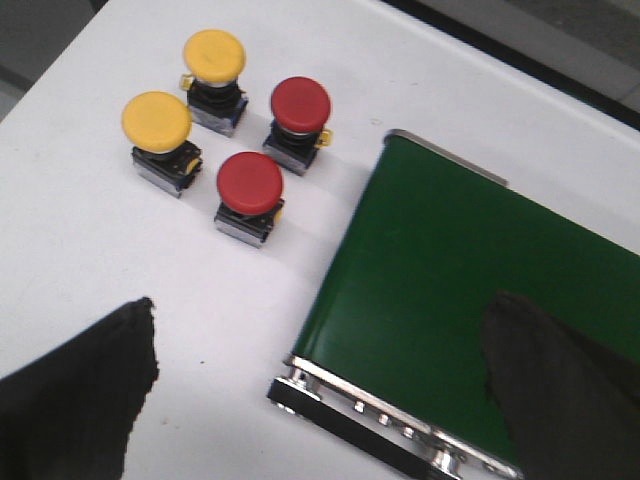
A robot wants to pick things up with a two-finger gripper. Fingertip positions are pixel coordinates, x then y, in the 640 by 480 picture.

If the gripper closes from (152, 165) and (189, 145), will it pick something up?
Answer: No

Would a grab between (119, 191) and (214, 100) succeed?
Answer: No

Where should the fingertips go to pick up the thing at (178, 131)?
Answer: [[114, 155], [211, 133]]

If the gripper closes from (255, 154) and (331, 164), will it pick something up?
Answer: No

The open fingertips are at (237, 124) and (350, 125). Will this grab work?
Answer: Yes

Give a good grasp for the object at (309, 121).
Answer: [[251, 116], [339, 137]]

